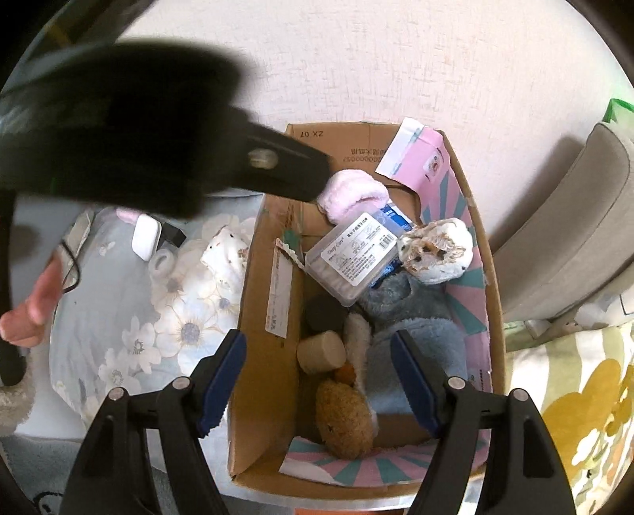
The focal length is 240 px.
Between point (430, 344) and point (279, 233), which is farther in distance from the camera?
point (279, 233)

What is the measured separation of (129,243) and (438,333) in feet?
1.38

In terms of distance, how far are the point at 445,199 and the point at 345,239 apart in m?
0.11

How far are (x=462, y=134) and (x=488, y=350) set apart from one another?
0.797 feet

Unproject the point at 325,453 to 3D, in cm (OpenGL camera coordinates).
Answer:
(0.4, -14.1, -14.5)

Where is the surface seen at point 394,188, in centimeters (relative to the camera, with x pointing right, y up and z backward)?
(9.6, 10.3, -29.0)

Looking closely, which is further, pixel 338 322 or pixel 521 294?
pixel 521 294

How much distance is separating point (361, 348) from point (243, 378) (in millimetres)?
97

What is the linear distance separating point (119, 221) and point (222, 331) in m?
0.32

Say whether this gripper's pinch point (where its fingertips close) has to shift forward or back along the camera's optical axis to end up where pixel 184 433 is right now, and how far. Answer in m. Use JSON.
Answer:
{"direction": "back", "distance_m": 0.082}

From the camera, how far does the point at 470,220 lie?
0.17m

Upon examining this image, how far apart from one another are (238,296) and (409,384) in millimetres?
207

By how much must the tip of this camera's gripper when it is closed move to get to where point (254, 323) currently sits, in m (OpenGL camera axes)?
(-0.041, 0.003, -0.015)

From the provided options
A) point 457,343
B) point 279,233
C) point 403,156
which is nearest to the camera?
point 457,343

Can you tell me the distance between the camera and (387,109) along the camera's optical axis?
0.21 metres

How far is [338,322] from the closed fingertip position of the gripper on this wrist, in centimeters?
8.1

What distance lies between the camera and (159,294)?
0.846ft

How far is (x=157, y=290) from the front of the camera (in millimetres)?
261

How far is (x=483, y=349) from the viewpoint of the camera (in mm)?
125

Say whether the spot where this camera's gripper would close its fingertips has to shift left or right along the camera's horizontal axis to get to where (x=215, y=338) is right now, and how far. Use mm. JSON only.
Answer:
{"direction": "left", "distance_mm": 111}

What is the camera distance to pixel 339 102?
0.690 ft

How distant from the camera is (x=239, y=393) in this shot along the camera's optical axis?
11.9 cm

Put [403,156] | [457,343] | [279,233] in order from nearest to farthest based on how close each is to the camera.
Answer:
[457,343]
[279,233]
[403,156]

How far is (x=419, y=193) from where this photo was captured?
0.886 feet

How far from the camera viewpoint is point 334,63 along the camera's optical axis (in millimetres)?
170

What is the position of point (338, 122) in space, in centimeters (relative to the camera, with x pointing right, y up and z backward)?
(1.9, 15.8, -22.8)
